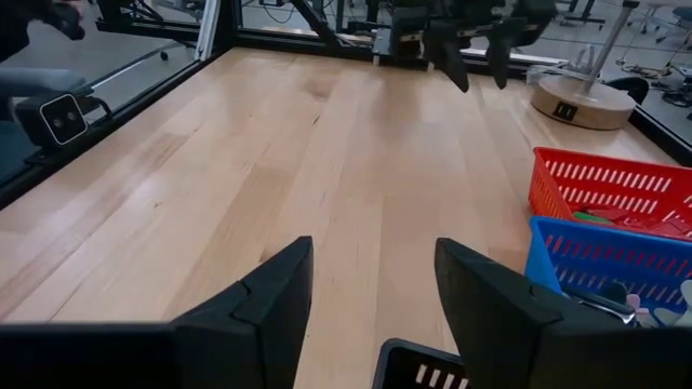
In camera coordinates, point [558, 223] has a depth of twenty-five centimetres.
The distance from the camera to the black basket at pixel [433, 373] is seventeen centimetres.
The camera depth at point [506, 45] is forty-one centimetres.
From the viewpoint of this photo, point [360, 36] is seventy-five centimetres away.
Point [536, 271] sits twenty-four centimetres from the camera.
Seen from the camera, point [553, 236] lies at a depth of twenty-five centimetres.
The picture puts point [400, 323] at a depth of twenty-four centimetres.
